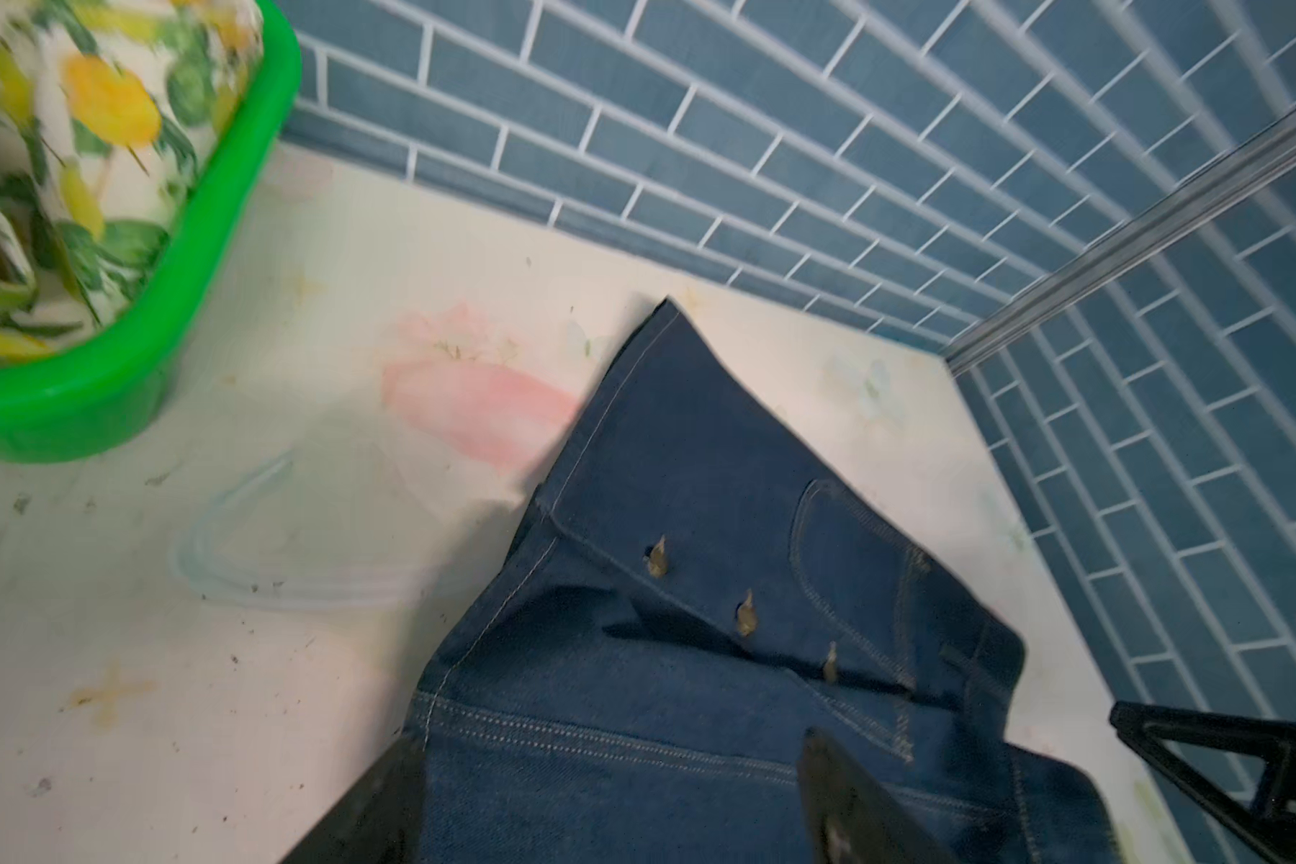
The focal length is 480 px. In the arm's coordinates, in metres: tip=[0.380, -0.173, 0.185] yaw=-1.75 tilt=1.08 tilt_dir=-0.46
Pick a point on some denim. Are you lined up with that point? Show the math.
Denim: pixel (610, 724)
Where the gripper would land if lowered straight down: (460, 749)
Offset right in the picture ~ 0.067 m
Offset up in the picture ~ 0.010 m
Picture right, in the arm's axes = (cos(yaw), sin(yaw)) = (cos(-1.75), sin(-1.75)) = (-0.178, -0.984)
Picture up, in the arm's axes = (-sin(yaw), cos(yaw)) = (0.984, -0.178)
Move = offset right * picture right + offset up * picture up = 0.067 * (-0.178, -0.984) + 0.010 * (0.984, -0.178) = (-0.002, -0.068) m
Target = tip + move = (0.380, -0.173) + (-0.002, -0.068) = (0.378, -0.241) m
Distance to move = sqrt((-0.002)**2 + (-0.068)**2) = 0.068 m
Lined up (within 0.02 m)? 0.068 >= 0.02, so no
